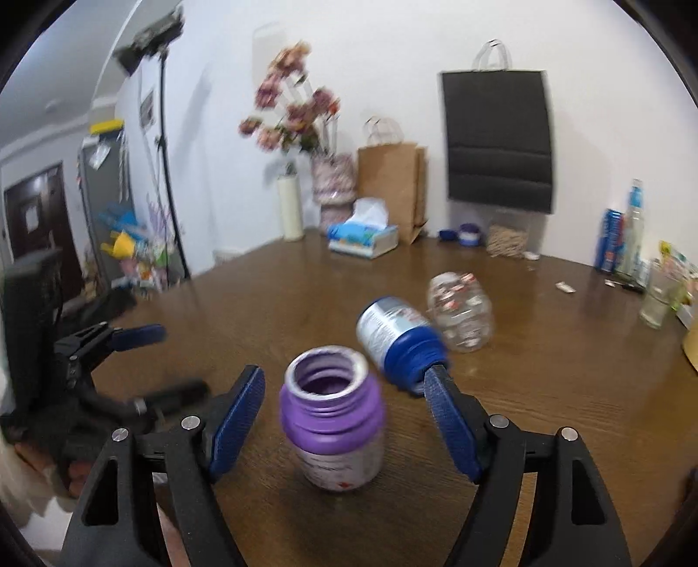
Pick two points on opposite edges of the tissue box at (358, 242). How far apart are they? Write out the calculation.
True size ≈ 16.5 cm
Opposite edges: (328, 243), (398, 241)
Size in pixels = √((398 - 328)² + (243 - 241)²) = 70 px
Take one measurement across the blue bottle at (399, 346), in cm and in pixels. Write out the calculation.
True size ≈ 6.1 cm
Opposite edges: (377, 366), (429, 322)
Size in pixels = √((429 - 377)² + (366 - 322)²) = 68 px
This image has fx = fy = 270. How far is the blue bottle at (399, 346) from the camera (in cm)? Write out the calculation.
Depth = focal length · true size / size in pixels = 270 · 6.1 / 68 = 24.2 cm
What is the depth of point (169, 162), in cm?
130.0
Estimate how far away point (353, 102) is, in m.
0.65
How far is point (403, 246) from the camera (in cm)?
64.0
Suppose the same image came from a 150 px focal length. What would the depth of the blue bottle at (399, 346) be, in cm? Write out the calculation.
Depth = focal length · true size / size in pixels = 150 · 6.1 / 68 = 13.5 cm
